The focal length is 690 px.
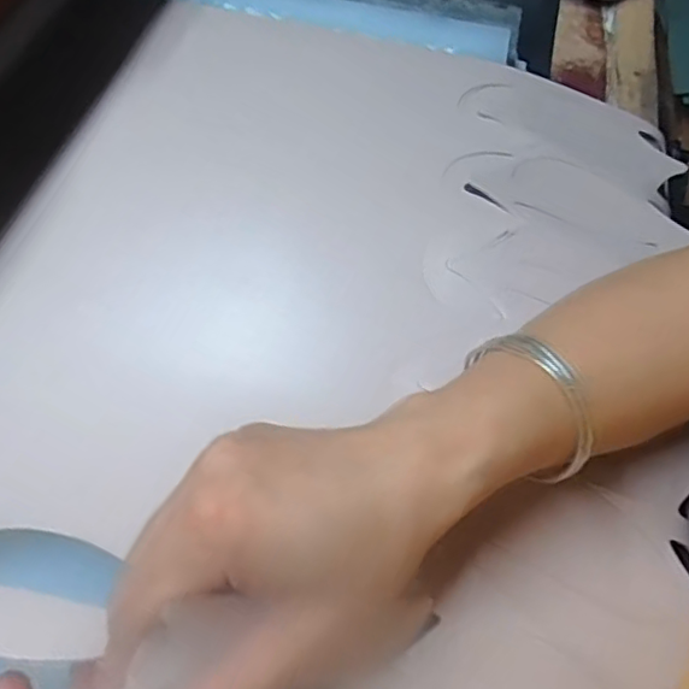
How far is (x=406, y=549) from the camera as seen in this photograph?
0.731 ft

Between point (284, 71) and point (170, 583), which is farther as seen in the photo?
point (284, 71)

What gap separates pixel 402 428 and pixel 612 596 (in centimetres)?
13.0

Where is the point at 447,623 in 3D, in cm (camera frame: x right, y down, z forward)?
(3.9, 10.3, 26.6)

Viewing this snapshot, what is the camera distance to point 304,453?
8.97 inches

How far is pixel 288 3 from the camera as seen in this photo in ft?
1.837

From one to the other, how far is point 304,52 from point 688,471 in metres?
0.402

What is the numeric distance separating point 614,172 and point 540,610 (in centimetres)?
31.5

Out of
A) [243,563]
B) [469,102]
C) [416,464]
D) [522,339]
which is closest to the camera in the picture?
[243,563]

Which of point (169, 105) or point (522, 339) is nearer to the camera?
point (522, 339)

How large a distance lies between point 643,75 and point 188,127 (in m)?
0.391

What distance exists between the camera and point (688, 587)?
306 millimetres

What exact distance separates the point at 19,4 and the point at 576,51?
457 mm

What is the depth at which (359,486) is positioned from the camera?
22.4 centimetres

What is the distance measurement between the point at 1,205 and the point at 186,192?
0.129 meters

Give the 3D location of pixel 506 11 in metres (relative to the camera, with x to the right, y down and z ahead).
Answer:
(0.155, -0.321, 0.629)

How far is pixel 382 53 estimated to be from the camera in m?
0.518

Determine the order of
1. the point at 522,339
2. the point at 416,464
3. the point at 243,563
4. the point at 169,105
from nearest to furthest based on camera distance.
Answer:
the point at 243,563 < the point at 416,464 < the point at 522,339 < the point at 169,105

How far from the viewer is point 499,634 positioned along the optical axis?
10.68 inches

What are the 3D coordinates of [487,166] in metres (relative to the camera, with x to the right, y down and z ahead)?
(0.095, -0.118, 0.446)

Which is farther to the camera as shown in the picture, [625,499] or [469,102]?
[469,102]

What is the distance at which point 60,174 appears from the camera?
545 millimetres

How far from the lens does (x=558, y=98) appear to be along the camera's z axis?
0.501 meters
